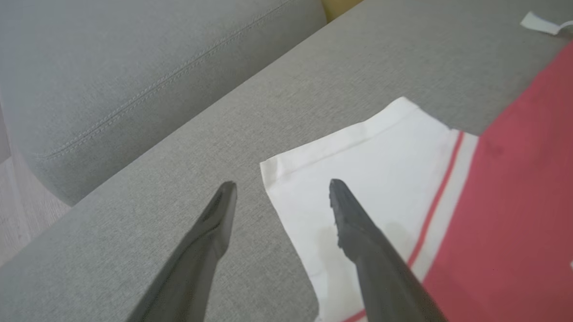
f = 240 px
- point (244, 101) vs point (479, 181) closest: point (479, 181)
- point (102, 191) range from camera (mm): 225
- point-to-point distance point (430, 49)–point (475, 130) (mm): 102
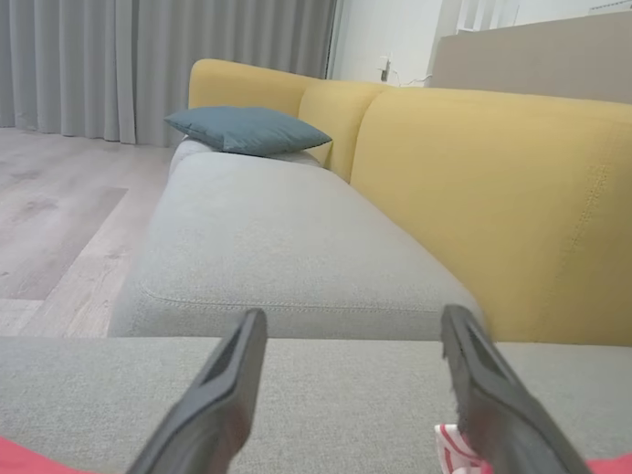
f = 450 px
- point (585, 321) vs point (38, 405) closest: point (38, 405)
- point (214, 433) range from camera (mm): 73
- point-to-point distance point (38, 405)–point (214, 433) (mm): 307
